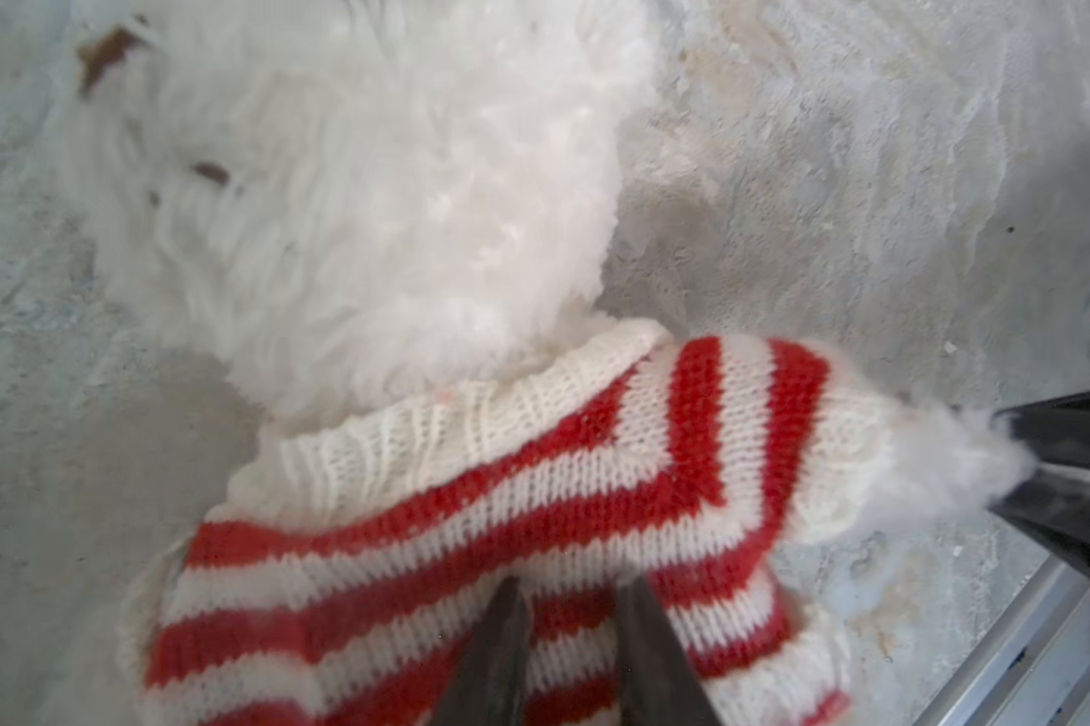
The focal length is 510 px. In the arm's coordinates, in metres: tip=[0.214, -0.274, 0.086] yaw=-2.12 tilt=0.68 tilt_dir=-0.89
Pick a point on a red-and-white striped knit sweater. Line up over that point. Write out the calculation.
Red-and-white striped knit sweater: at (663, 456)
Where the gripper would land: (565, 605)
Offset right in the image ≈ 0.015 m
Offset up in the image ≈ 0.026 m
Image right, in the arm's axes = (cos(yaw), sin(yaw)) = (cos(-2.12), sin(-2.12)) = (-0.522, -0.853)
Image up, in the arm's axes = (-sin(yaw), cos(yaw)) = (0.853, -0.522)
Move = offset right * image right + offset up * image up = 0.015 * (-0.522, -0.853) + 0.026 * (0.853, -0.522) = (0.014, -0.026) m
New position = tip + move = (0.214, -0.274) + (0.014, -0.026) = (0.228, -0.300) m
Distance to move = sqrt(0.014^2 + (-0.026)^2) = 0.030 m
Already lined up (within 0.02 m)? 0.030 >= 0.02, so no
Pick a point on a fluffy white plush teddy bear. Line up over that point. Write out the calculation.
Fluffy white plush teddy bear: at (376, 65)
Where the gripper would land: (565, 605)
Offset right in the image ≈ -0.037 m
Offset up in the image ≈ 0.087 m
Image right, in the arm's axes = (cos(yaw), sin(yaw)) = (cos(-2.12), sin(-2.12)) = (-0.522, -0.853)
Image up, in the arm's axes = (-sin(yaw), cos(yaw)) = (0.853, -0.522)
Move = offset right * image right + offset up * image up = -0.037 * (-0.522, -0.853) + 0.087 * (0.853, -0.522) = (0.094, -0.014) m
New position = tip + move = (0.214, -0.274) + (0.094, -0.014) = (0.308, -0.288) m
Distance to move = sqrt(0.094^2 + (-0.014)^2) = 0.095 m
Already lined up (within 0.02 m)? 0.095 >= 0.02, so no
